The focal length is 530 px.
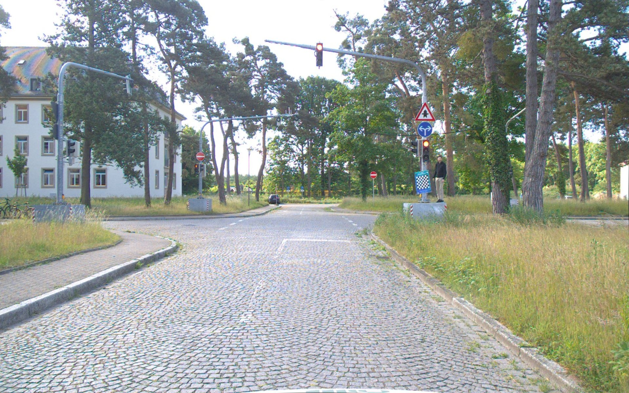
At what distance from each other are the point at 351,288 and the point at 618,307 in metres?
4.38

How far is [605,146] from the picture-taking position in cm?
6942

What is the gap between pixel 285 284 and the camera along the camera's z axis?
888 centimetres

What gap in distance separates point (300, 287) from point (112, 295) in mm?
3003

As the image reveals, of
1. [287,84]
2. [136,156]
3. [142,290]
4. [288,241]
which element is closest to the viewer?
[142,290]

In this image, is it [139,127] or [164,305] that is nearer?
[164,305]

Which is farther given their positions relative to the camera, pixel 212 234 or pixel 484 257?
pixel 212 234

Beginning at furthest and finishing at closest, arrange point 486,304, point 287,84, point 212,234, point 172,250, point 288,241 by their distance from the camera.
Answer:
point 287,84
point 212,234
point 288,241
point 172,250
point 486,304

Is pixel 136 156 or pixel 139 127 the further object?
pixel 139 127

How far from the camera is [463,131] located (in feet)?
162

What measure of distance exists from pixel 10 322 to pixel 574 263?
22.3ft

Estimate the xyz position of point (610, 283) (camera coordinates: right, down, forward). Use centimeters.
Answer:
(298, 88, 542)

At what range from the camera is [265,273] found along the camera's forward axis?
995 cm

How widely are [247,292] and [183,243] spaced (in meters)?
10.6

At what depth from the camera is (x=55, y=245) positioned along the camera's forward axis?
1253cm

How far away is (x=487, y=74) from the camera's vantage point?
2190 cm

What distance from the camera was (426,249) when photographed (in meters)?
12.4

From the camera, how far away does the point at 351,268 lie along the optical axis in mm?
11177

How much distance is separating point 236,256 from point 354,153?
38.4 m

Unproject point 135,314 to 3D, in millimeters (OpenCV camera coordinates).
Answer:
(-2485, 1558, 7124)

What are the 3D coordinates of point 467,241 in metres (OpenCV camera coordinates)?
(2.78, 0.87, 9.93)

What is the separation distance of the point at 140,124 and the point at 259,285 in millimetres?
28972

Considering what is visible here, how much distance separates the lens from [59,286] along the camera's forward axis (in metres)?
8.64
